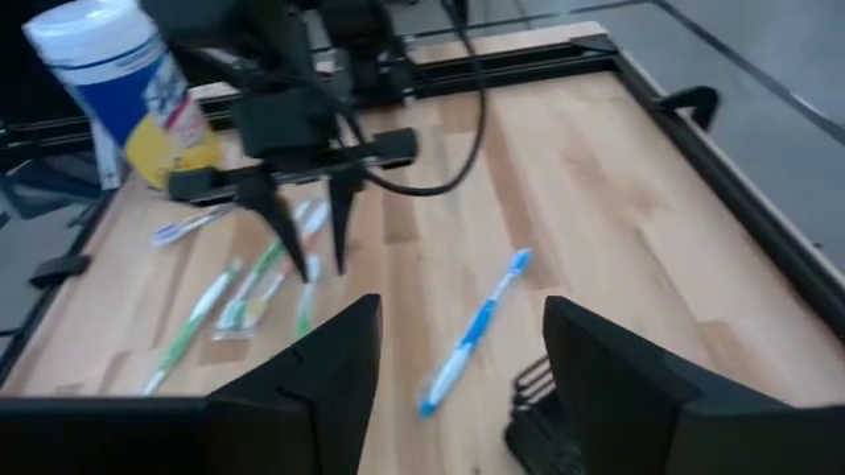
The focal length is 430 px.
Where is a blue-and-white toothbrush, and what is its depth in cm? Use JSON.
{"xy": [450, 371], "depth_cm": 34.8}
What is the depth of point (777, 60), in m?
2.217
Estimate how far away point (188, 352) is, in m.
0.395
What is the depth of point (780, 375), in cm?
32.5
